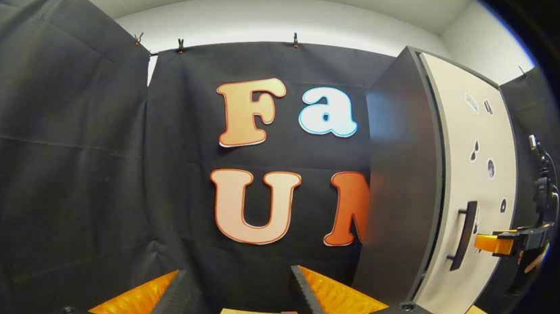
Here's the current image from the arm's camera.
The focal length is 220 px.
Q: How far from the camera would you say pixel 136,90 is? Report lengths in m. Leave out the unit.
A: 0.763
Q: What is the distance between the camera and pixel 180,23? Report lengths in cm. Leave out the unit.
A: 122.5
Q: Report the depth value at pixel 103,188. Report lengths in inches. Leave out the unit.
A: 20.9
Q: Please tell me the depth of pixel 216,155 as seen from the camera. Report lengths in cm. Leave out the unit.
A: 86.8
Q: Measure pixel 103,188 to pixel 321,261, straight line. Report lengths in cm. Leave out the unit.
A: 88.1
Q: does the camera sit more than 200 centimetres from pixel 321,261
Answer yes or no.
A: no
